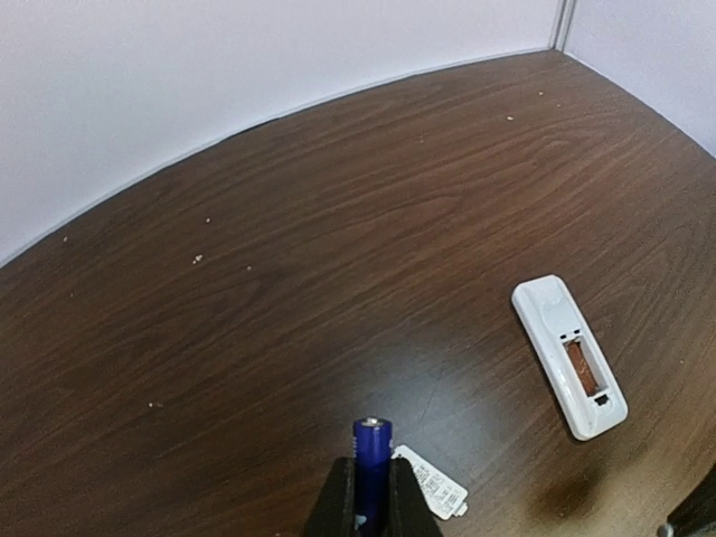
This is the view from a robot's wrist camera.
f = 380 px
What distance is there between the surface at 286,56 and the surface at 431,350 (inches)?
16.4 in

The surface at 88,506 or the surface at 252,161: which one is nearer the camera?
the surface at 88,506

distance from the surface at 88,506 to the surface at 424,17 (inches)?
28.5 in

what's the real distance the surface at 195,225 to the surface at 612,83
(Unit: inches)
28.5 in

